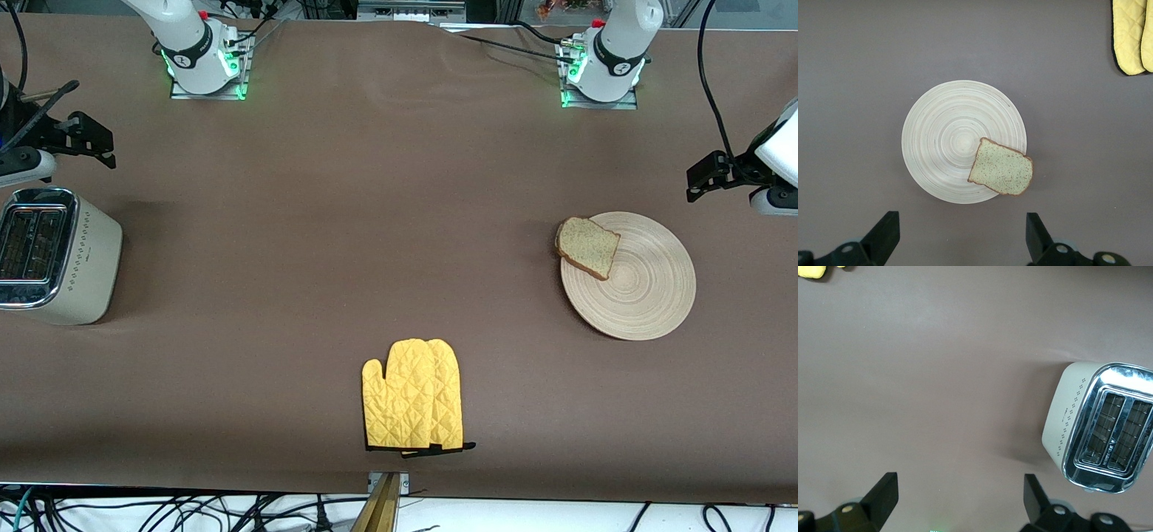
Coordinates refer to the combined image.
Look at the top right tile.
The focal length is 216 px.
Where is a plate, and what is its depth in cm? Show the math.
Location: (948, 139)
Edges: (927, 191), (996, 89)
Span in pixels = sqrt((996 - 927)**2 + (191 - 89)**2) = 123 px
True span ~ 30.5 cm
Distance from the camera = focal length * true span / span in pixels = 216 * 30.5 / 123 = 53.6 cm
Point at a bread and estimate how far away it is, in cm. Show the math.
Location: (1001, 168)
Edges: (975, 159), (1030, 180)
Span in pixels = sqrt((1030 - 975)**2 + (180 - 159)**2) = 59 px
True span ~ 13.8 cm
Distance from the camera = focal length * true span / span in pixels = 216 * 13.8 / 59 = 50.5 cm
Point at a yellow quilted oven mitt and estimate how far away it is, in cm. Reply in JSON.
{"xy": [1131, 36], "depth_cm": 49.8}
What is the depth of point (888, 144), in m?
0.553
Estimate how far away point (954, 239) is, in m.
0.581
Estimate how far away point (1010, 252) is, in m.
0.584
